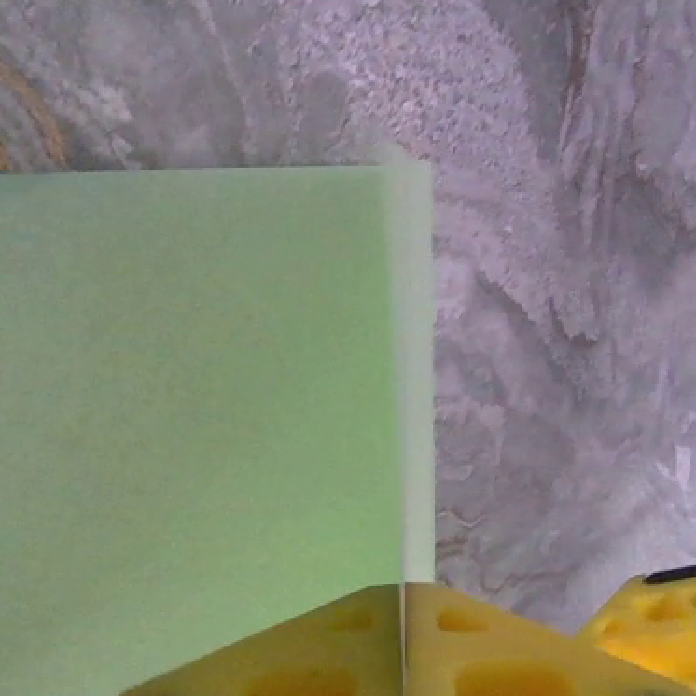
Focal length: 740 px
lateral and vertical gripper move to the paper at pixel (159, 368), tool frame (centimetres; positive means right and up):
[-3.3, 2.6]
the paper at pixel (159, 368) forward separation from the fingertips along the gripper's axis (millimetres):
21
